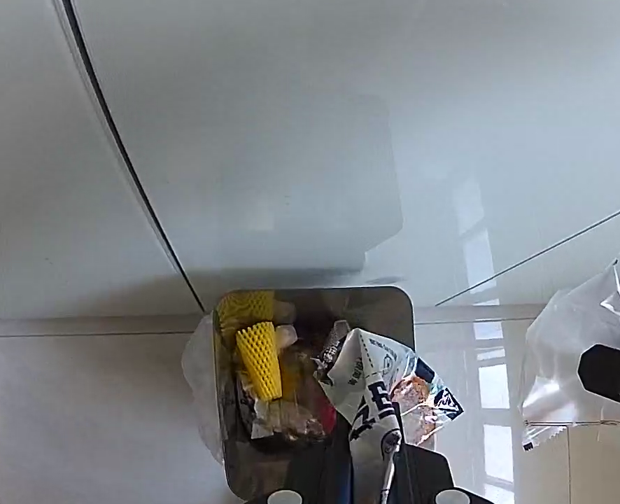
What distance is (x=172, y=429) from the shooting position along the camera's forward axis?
64.2cm

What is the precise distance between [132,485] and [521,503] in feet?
2.439

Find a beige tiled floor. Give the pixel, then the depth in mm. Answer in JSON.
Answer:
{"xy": [19, 418], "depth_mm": 606}

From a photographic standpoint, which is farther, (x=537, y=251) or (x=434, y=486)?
(x=537, y=251)

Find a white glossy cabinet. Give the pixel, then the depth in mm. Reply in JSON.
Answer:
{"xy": [264, 69], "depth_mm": 162}

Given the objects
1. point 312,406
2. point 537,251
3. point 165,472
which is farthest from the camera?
point 165,472

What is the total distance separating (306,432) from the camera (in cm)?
50.2

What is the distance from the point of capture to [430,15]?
0.132 meters

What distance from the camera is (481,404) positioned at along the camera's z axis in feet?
2.388

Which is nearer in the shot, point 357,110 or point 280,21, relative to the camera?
point 280,21

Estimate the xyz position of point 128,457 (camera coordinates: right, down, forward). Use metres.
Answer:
(-0.316, 0.327, 0.616)

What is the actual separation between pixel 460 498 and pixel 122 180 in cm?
23.8

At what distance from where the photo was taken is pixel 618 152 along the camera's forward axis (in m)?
0.210

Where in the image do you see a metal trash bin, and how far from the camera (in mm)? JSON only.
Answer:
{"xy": [389, 307], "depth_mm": 433}

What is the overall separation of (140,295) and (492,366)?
0.634 metres

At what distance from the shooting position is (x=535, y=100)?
17.4 cm

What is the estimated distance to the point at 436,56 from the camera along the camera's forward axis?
154mm

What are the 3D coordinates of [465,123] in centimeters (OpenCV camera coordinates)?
(7.5, -6.6, 19.8)

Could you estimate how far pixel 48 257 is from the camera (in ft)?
1.163

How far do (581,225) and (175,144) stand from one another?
33.9cm
